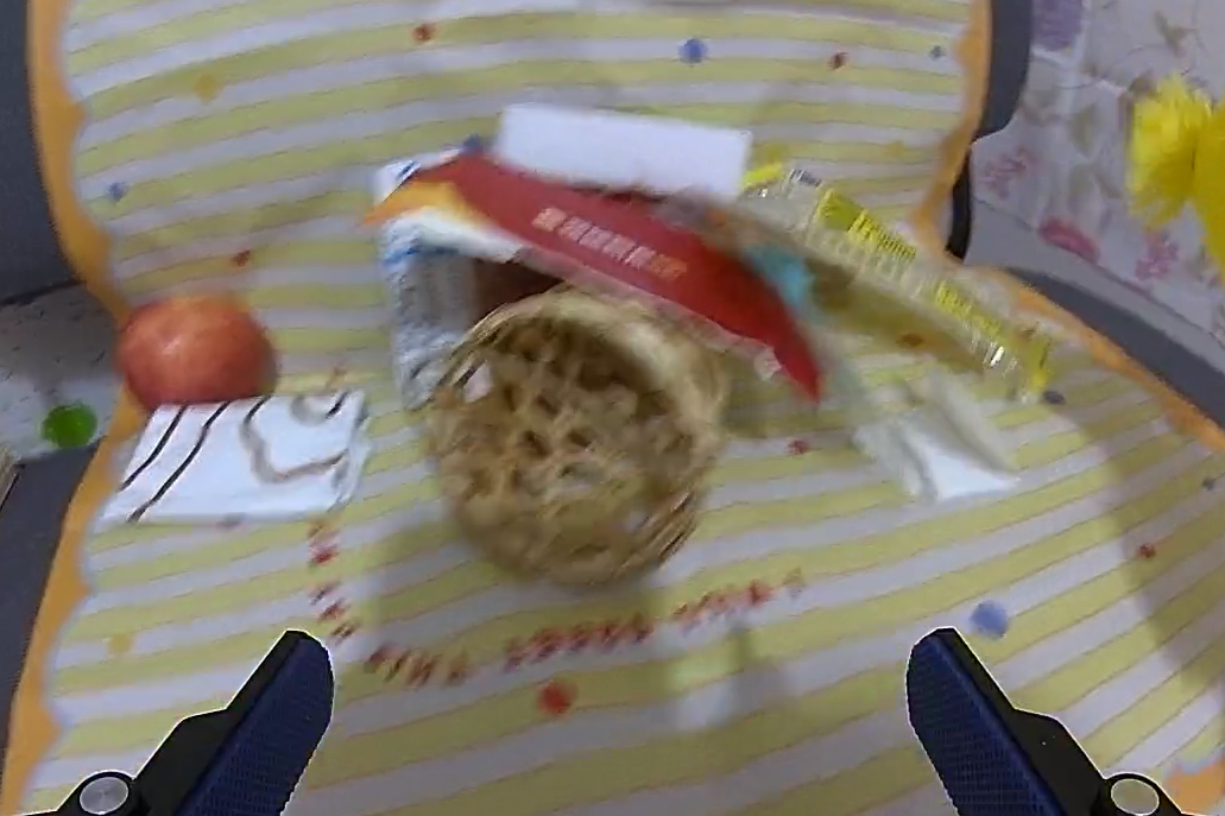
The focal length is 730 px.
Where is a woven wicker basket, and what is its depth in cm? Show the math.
Position in the image: (574, 418)
Edge pixels: (435, 391), (705, 482)
Span in the image = sqrt((705 - 435)^2 + (482 - 391)^2) = 285 px
Physical span ≈ 8.4 cm
Depth = focal length * physical span / span in the image = 730 * 8.4 / 285 = 21.5 cm
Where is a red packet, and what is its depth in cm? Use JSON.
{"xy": [581, 236], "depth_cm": 23.2}
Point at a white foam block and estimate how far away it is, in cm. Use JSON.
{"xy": [613, 151], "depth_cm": 28.0}
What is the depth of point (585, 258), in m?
0.220
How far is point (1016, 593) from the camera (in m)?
0.241
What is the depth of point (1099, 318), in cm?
40.6
